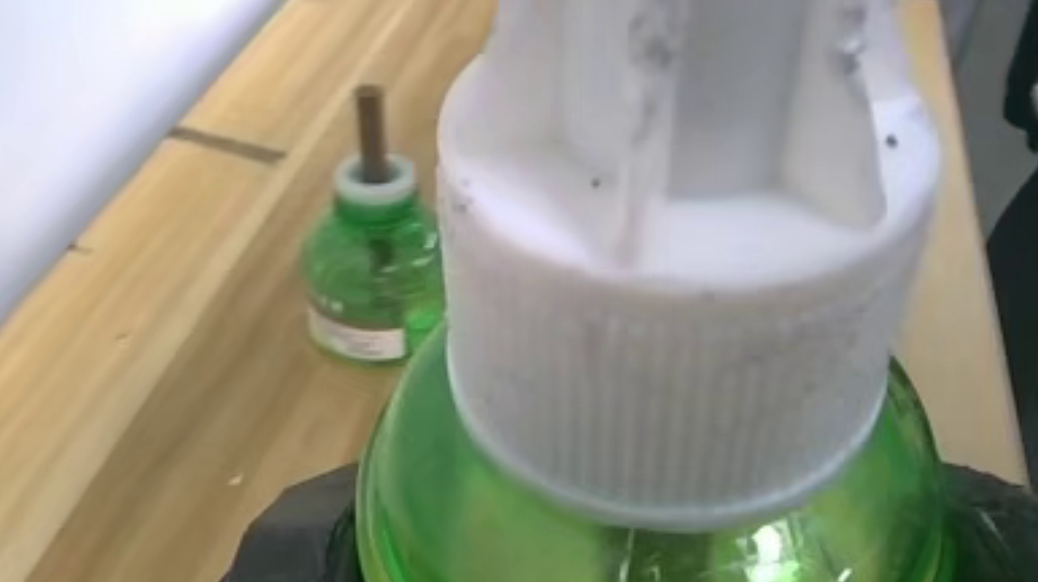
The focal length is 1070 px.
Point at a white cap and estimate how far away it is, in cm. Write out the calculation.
Position in the image: (688, 144)
Opposite edges: (440, 141), (934, 141)
Size in pixels = 934 - 440 = 494 px
True size ≈ 2.6 cm
Depth = focal length * true size / size in pixels = 1070 * 2.6 / 494 = 5.6 cm
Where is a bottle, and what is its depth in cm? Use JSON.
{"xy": [370, 257], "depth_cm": 28.0}
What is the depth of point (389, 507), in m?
0.071
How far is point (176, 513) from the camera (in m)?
0.246
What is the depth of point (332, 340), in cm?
28.6
